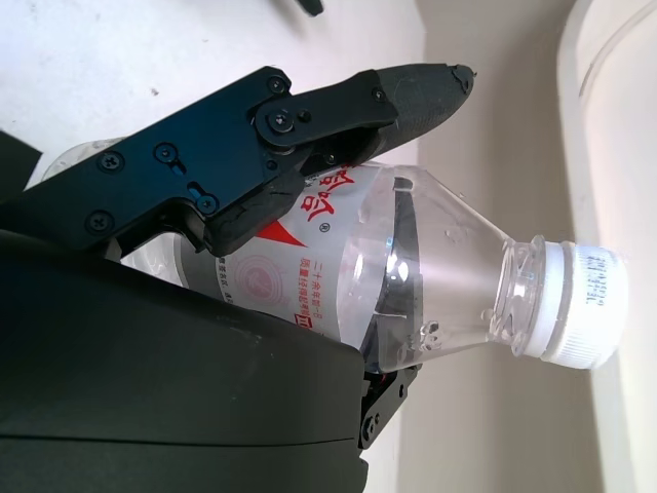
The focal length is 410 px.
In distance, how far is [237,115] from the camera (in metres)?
0.078

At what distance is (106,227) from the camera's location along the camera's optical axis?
0.213 feet

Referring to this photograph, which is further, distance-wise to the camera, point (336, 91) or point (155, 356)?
point (336, 91)

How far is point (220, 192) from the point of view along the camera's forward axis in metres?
0.074

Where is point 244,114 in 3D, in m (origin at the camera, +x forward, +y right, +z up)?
(0.078, -0.018, 0.026)

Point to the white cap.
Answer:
(580, 305)

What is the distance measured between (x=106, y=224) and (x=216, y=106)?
0.096 ft

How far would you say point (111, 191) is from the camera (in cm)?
6.6

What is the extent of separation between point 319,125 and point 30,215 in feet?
0.171

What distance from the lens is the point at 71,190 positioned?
0.064m

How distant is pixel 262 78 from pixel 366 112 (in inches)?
0.91

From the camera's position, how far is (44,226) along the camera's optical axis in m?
0.061

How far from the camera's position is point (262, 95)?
0.080 metres

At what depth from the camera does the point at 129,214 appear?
67 millimetres

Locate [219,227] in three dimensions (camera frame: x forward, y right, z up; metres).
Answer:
(0.076, -0.022, 0.004)
